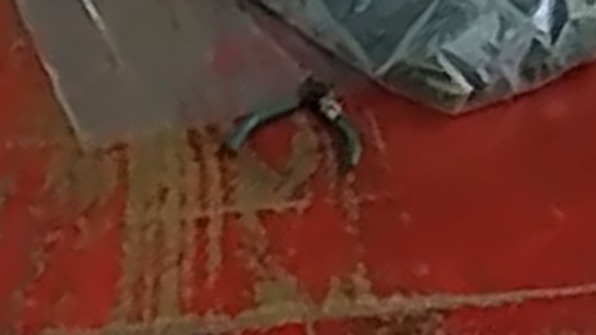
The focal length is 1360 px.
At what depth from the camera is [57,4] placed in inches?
46.07

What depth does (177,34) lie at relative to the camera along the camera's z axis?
1.120m

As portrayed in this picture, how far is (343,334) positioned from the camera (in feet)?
2.753

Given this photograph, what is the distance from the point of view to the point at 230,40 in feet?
3.733

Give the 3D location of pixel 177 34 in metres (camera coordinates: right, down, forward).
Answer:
(-0.099, -0.109, 1.120)

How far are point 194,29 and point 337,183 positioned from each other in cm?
24.2

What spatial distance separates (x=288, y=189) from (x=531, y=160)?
7.05 inches

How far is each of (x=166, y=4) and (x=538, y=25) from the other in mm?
319

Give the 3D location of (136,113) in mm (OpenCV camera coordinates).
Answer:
(-124, -41, 1045)

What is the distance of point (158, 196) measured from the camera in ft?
3.108

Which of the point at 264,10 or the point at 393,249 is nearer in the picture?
the point at 393,249

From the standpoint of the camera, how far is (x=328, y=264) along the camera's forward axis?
2.943 feet

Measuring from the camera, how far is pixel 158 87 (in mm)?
1071

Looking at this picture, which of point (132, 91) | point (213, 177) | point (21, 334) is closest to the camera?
point (21, 334)

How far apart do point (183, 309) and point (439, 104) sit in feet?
0.950

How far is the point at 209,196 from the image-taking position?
94.9 centimetres

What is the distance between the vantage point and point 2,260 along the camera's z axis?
0.901m

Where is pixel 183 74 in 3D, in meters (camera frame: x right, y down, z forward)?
(-0.091, -0.074, 1.086)

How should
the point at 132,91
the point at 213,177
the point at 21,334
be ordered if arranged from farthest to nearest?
the point at 132,91 > the point at 213,177 > the point at 21,334

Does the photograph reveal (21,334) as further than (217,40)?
No

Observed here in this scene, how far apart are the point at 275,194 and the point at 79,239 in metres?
0.142

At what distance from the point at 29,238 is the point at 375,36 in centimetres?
32.8

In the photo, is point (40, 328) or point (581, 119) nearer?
point (40, 328)
